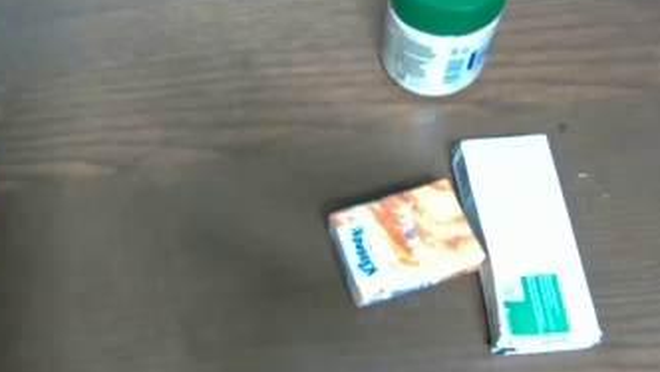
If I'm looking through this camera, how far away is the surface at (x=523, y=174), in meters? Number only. 0.395
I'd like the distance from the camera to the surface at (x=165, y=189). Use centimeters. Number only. 41.8
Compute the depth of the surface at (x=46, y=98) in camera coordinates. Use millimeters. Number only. 452
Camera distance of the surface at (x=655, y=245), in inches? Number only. 16.0
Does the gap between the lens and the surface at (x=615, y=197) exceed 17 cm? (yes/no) Yes.
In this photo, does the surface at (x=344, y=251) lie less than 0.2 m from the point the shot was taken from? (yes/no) No.
